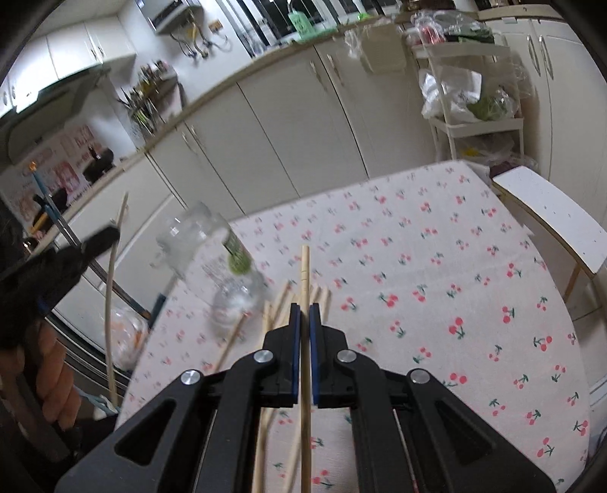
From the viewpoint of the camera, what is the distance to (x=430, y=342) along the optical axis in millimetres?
151

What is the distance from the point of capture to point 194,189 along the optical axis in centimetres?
127.9

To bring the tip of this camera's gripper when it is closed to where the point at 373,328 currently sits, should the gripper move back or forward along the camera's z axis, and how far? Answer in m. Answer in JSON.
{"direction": "forward", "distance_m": 0.054}

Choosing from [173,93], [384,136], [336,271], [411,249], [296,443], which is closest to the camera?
[296,443]

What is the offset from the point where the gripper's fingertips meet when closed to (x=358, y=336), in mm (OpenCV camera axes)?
(43, 32, 54)

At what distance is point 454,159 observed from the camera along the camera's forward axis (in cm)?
64.9

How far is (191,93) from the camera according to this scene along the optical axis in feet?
4.17

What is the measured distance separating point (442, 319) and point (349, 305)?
0.283ft

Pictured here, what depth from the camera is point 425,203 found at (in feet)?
0.83

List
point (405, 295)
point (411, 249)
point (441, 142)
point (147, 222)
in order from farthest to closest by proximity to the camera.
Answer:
point (147, 222) → point (441, 142) → point (411, 249) → point (405, 295)

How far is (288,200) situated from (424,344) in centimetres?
116.7

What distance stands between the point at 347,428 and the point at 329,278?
151 mm

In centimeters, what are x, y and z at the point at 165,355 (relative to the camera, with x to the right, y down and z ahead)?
(-19.2, 13.8, 25.7)

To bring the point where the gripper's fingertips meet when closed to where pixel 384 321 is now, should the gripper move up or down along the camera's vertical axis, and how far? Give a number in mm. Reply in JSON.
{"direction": "down", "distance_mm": 20}

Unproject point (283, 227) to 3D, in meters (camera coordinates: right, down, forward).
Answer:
(-0.034, -0.041, 0.353)

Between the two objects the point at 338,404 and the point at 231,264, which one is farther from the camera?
the point at 231,264

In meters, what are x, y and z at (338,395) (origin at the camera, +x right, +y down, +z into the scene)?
(0.011, 0.046, 0.066)

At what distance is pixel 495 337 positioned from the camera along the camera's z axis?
122 mm

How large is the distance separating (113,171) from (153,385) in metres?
1.23

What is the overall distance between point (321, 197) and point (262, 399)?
331mm

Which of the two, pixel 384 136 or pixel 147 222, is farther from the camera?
pixel 147 222

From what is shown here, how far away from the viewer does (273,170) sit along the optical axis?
1.12 metres

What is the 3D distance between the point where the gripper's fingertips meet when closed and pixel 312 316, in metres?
0.02

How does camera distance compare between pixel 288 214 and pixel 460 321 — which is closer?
pixel 460 321

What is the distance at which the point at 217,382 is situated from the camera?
0.07 m

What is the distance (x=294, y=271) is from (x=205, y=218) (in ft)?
0.39

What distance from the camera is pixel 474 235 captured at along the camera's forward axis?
191 mm
